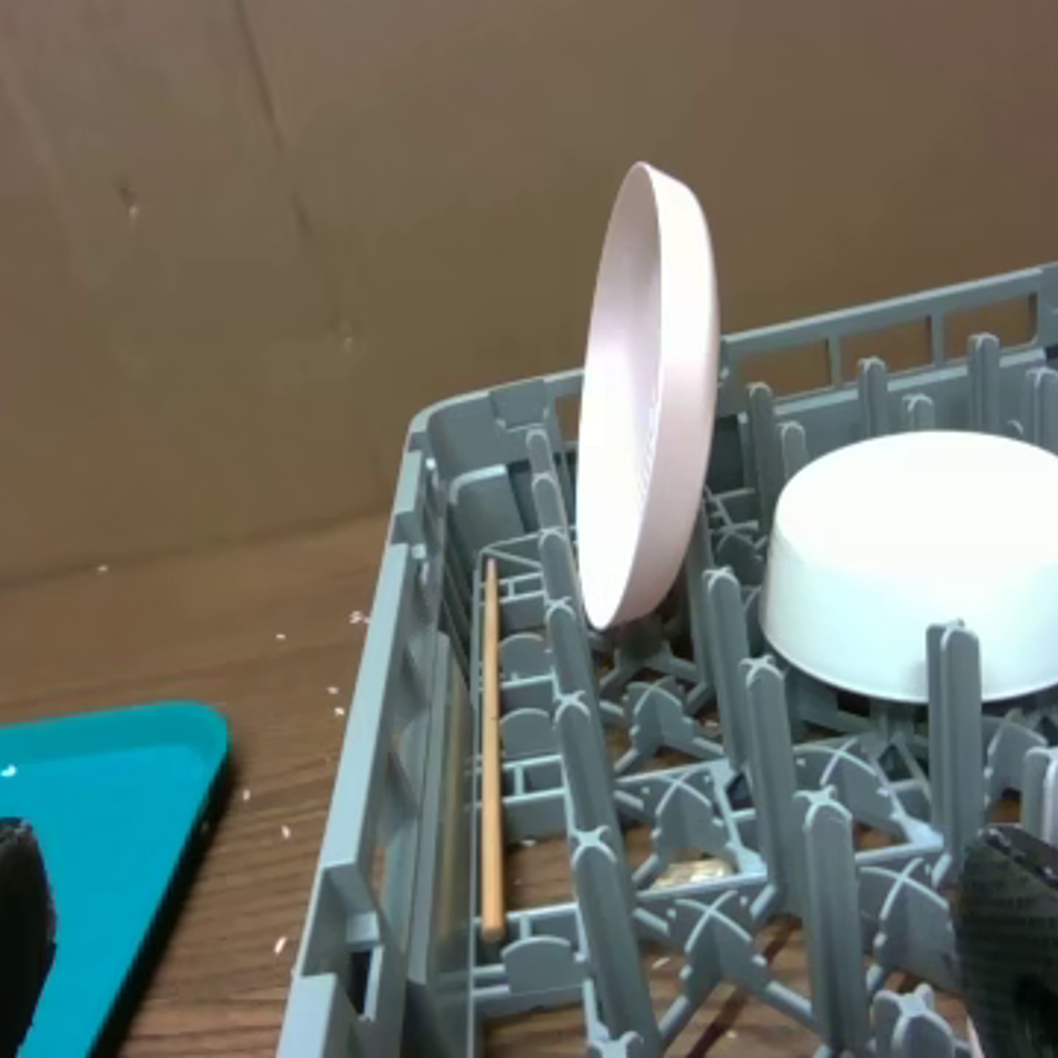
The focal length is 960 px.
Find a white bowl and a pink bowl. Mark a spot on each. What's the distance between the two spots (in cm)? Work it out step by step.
White bowl: pixel (936, 524), depth ≈ 29.5 cm
Pink bowl: pixel (668, 304), depth ≈ 30.0 cm
Difference across the image ≈ 10.8 cm
Depth difference = 30.0 - 29.5 = 0.5 cm
Distance = √(difference across the image² + depth difference²) = √(10.8² + 0.5²) = 10.8 cm
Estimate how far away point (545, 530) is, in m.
0.465
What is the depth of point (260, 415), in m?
0.622
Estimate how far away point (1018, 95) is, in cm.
50.7
